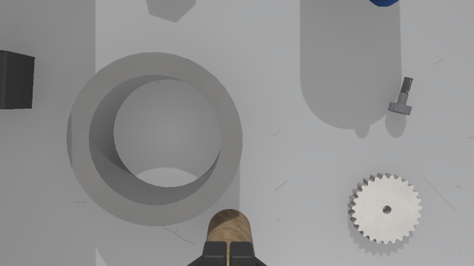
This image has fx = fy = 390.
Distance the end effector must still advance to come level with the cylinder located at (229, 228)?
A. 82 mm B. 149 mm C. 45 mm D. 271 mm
A. 82 mm
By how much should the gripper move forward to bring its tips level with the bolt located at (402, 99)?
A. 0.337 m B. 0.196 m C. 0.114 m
C. 0.114 m
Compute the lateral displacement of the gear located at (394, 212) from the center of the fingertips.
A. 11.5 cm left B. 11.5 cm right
B. 11.5 cm right
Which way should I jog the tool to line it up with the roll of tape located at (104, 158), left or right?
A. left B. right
A. left
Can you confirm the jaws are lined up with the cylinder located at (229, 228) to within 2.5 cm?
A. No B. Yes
B. Yes
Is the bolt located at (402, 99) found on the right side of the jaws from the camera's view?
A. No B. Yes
B. Yes
